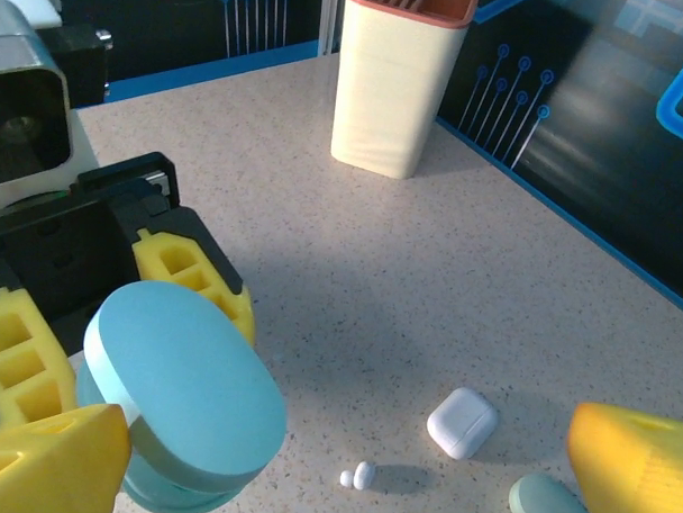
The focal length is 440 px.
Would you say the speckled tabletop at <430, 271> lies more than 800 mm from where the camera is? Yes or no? No.
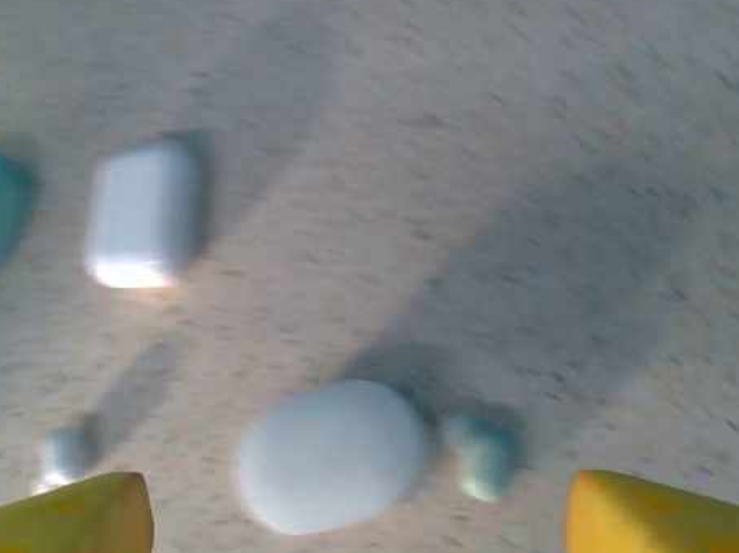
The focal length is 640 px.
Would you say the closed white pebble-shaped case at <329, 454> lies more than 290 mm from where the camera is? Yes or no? No.
